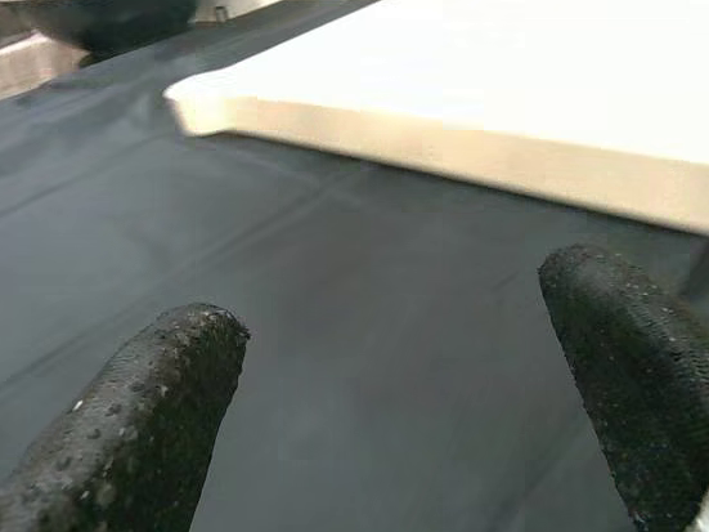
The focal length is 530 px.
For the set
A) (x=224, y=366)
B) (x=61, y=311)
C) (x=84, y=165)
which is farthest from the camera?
(x=84, y=165)

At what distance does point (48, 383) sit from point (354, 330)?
0.137 metres

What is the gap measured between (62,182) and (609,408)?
43.3 cm

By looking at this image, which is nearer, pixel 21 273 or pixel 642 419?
pixel 642 419

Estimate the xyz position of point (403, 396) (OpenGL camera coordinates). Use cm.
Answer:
(1.8, -4.6, -18.5)

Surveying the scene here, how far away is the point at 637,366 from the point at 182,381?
2.57 inches

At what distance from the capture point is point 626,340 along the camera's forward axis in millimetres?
74

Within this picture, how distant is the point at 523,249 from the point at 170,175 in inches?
10.28

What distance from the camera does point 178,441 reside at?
74 millimetres

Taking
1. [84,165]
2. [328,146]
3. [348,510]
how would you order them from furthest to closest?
[84,165] > [328,146] > [348,510]

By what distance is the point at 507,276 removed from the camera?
0.732 feet

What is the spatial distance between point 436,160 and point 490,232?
0.214 feet

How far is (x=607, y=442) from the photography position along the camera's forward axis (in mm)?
80

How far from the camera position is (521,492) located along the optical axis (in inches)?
5.89

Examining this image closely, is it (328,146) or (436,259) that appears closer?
(436,259)

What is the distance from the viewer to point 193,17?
3.129ft

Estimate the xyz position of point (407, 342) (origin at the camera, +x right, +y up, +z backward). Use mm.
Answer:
(21, -30, -205)

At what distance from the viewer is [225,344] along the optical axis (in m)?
0.094

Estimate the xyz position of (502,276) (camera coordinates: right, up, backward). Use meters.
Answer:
(0.064, -0.005, -0.224)

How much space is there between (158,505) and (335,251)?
0.655 ft

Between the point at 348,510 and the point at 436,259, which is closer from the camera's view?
the point at 348,510

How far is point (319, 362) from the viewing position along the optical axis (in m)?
0.204

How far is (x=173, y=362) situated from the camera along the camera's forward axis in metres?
0.076
